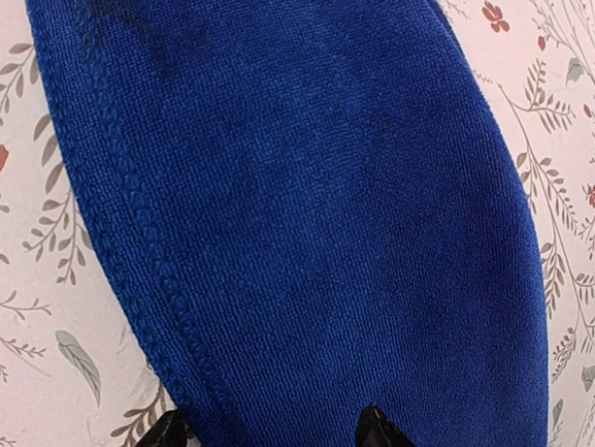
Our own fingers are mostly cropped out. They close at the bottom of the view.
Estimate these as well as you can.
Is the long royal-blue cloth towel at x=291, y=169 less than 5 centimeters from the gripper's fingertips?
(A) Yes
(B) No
B
